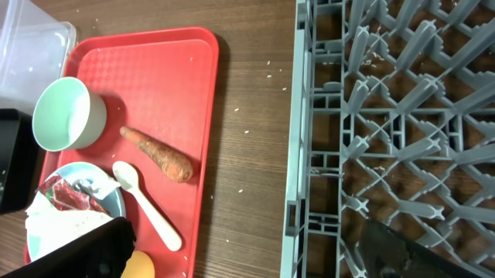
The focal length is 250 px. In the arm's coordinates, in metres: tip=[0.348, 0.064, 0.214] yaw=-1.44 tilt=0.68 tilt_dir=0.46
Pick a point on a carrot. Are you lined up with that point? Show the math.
Carrot: at (174, 164)
Going straight down, the gripper lands at: (283, 208)
Error right in the image ≈ -0.146 m
Error up in the image ≈ 0.047 m
Image right, in the arm's axes = (cos(yaw), sin(yaw)) = (cos(-1.44), sin(-1.44)) = (0.130, -0.991)
Image up, in the arm's axes = (-sin(yaw), cos(yaw)) = (0.991, 0.130)
Move = error right × image right + error up × image up = -0.146 × (0.130, -0.991) + 0.047 × (0.991, 0.130) = (0.028, 0.151) m
Goal = tip + move = (0.348, 0.064) + (0.028, 0.151) = (0.376, 0.215) m
Length of the move = √(0.028² + 0.151²) = 0.154 m
Lined up (within 0.02 m)? 0.154 ≥ 0.02, so no
